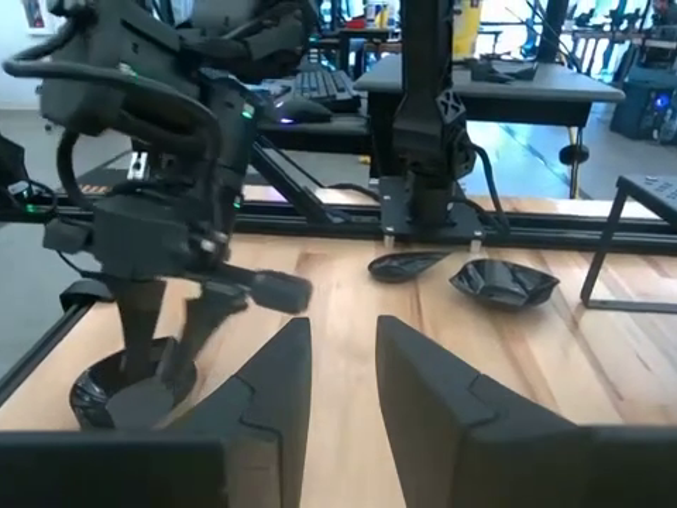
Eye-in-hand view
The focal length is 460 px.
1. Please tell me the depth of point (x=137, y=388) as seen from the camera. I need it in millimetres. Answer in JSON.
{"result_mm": 323}
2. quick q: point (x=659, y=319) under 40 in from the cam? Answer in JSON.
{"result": true}
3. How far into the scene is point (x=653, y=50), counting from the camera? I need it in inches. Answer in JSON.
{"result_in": 160.4}
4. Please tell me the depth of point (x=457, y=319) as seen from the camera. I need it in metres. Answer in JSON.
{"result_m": 0.455}
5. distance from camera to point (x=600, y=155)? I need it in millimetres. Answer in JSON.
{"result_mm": 3718}
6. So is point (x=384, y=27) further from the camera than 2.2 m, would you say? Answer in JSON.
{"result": true}
